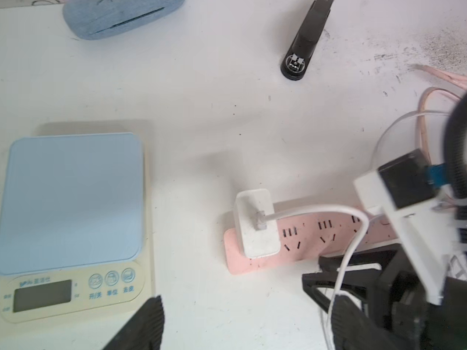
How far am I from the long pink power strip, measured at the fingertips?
19.4cm
